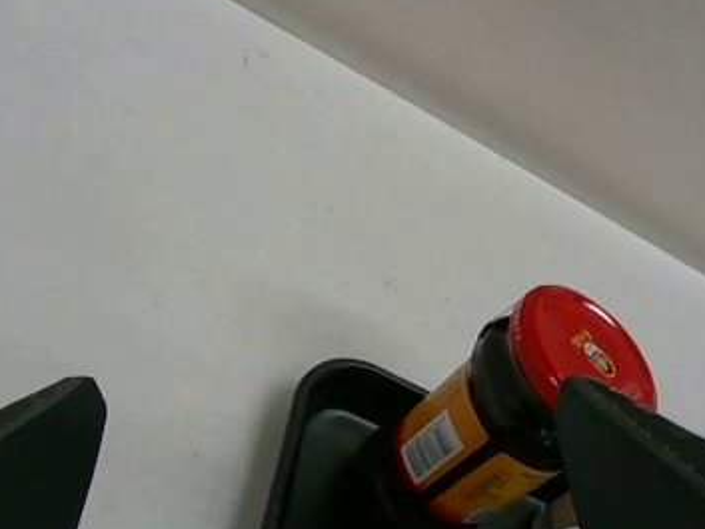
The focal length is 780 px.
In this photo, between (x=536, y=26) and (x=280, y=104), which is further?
(x=536, y=26)

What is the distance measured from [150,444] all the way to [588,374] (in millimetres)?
181

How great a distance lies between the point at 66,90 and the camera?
1.428 feet

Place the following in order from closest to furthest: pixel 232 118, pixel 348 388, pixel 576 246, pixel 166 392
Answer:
pixel 166 392, pixel 348 388, pixel 232 118, pixel 576 246

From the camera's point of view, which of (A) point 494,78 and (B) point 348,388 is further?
(A) point 494,78

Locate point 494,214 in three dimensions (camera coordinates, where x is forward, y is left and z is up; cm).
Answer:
(58.6, -10.6, 3.7)

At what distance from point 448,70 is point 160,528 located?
0.450m

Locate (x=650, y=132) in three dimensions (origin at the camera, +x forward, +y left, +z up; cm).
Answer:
(65.4, -24.8, 10.9)

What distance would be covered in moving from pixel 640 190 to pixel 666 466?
639mm

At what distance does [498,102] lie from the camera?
2.136 feet

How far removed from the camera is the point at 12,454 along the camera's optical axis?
112 mm

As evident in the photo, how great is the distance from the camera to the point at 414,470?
0.325 m

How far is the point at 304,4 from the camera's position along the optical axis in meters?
0.611

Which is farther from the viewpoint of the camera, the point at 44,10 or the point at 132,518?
the point at 44,10

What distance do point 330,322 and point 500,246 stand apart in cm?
18.7

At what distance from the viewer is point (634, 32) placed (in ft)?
1.961

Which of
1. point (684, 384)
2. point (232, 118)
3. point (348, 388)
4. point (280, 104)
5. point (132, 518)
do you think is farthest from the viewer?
point (684, 384)

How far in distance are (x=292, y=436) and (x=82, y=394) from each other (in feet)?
0.661

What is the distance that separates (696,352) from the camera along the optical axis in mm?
617

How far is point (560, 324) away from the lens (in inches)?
11.46

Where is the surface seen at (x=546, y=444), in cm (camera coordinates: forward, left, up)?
(28.1, -7.1, -6.6)

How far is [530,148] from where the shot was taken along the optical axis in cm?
66.9

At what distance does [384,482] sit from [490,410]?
0.075 metres
